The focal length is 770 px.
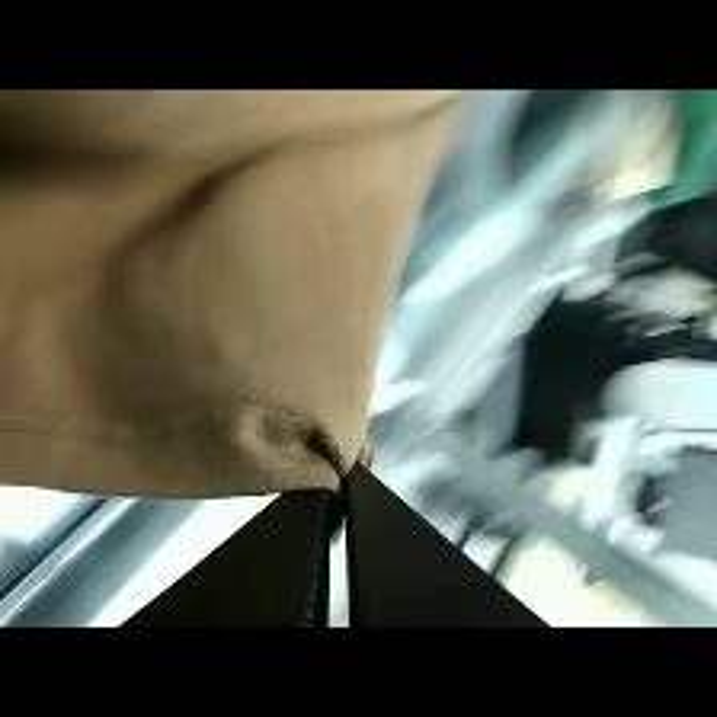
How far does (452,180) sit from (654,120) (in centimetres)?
31.8

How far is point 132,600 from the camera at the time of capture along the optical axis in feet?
1.097

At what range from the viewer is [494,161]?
54.0 centimetres

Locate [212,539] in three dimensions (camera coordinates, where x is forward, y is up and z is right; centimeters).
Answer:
(36.9, -8.1, -5.8)

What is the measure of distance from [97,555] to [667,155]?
648 mm

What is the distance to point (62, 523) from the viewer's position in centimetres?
28.2

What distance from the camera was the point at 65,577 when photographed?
29.0cm

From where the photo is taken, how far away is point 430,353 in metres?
0.531

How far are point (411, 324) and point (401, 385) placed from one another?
4.1 centimetres

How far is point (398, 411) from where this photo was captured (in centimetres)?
50.8

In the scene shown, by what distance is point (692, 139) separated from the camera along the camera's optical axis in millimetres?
718

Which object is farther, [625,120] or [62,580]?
[625,120]

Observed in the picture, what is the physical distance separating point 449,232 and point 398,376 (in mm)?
103

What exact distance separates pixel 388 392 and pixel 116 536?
0.221 m

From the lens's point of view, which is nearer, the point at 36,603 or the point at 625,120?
the point at 36,603

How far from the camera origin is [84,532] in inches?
11.57

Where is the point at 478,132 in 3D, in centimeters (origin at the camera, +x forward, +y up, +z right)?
(49.6, 15.4, 9.3)

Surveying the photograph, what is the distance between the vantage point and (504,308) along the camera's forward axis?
24.97 inches

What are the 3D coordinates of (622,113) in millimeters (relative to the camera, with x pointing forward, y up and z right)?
(688, 231, 258)

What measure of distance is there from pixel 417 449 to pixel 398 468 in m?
0.029
